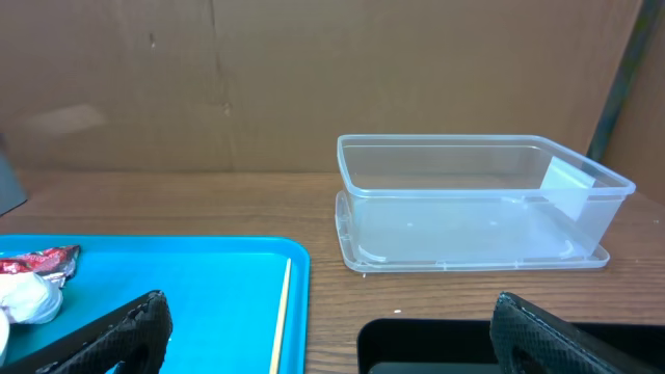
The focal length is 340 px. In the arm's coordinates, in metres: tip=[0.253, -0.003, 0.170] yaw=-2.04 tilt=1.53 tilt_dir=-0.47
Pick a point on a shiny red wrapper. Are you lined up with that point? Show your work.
Shiny red wrapper: pixel (52, 263)
Spot straight below the gripper: below the image
Offset right in the image ≈ -0.297 m
Offset up in the image ≈ 0.215 m
Image right, in the arm's axes = (cos(yaw), sin(yaw)) = (cos(-2.04), sin(-2.04)) = (-0.452, -0.892)
Image up, in the arm's axes = (-sin(yaw), cos(yaw)) = (0.892, -0.452)
Move = offset right × image right + offset up × image up = -0.297 × (-0.452, -0.892) + 0.215 × (0.892, -0.452) = (0.326, 0.168) m
New position = tip + move = (0.253, -0.003) + (0.326, 0.168) = (0.579, 0.165) m
Length of the move = √(0.326² + 0.168²) = 0.367 m
Lined up (within 0.02 m)? 0.367 ≥ 0.02, so no
